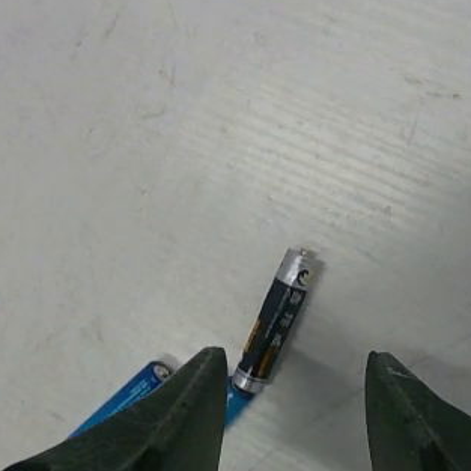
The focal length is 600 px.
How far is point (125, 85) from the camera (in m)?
0.178
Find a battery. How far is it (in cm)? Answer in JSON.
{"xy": [297, 273], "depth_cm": 16.6}
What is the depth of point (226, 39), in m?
0.170
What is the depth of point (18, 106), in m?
0.186
